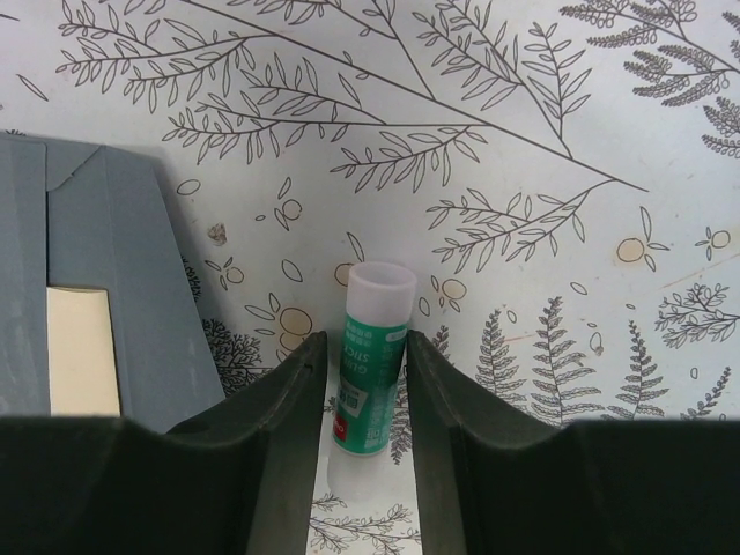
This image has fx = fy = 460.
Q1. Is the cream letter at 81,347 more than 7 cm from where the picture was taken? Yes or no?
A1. Yes.

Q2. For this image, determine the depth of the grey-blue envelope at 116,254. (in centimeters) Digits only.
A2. 13.9

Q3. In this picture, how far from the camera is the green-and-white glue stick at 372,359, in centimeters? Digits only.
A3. 13.9

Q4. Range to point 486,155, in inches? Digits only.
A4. 5.1

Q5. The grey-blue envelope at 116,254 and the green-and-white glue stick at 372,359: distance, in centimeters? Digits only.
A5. 8.5

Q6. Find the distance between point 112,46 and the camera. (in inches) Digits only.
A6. 4.6

